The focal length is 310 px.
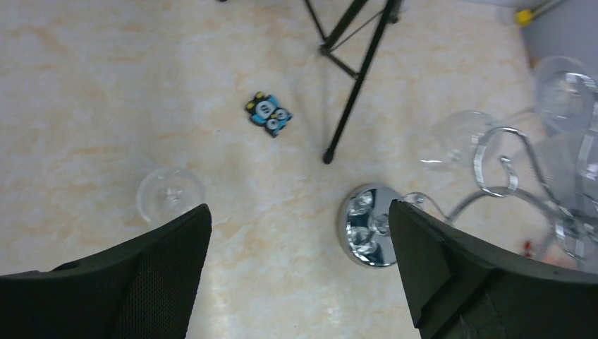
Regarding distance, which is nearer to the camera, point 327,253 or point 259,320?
point 259,320

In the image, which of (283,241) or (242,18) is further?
(242,18)

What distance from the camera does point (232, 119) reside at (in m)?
0.50

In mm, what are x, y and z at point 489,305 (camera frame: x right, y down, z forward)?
(44, 32, 71)

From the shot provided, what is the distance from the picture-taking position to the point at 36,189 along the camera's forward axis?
395mm

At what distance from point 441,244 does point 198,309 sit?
16.78 inches

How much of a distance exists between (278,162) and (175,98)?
190mm

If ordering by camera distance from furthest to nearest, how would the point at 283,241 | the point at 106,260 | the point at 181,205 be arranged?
the point at 283,241 > the point at 181,205 > the point at 106,260

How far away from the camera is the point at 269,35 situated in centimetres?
54.5

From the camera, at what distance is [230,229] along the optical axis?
1.525 feet

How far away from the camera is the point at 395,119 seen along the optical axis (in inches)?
23.69

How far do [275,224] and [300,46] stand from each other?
324 millimetres

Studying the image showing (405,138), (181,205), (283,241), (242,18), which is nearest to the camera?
(181,205)

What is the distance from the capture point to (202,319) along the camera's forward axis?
1.416ft

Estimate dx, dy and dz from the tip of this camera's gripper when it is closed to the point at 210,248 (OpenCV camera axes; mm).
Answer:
(-139, 97, 302)

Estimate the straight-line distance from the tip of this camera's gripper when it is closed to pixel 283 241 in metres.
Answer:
0.35

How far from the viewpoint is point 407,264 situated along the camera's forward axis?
0.12 m

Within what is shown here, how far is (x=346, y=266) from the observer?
0.52 meters

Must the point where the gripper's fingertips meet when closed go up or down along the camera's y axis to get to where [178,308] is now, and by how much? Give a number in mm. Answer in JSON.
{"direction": "down", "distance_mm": 30}

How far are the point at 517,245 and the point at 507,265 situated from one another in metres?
0.72

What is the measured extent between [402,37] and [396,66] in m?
0.08

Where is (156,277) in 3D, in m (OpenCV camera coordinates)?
(-0.044, 0.032, 0.091)

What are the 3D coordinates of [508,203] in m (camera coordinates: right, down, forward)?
(0.449, 0.073, 0.662)

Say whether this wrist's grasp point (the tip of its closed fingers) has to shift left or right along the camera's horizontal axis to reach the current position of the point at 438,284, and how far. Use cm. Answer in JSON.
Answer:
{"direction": "right", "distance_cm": 4.3}

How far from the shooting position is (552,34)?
774mm

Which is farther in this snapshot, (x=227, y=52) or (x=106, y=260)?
(x=227, y=52)

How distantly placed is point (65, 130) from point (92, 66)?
0.336 ft
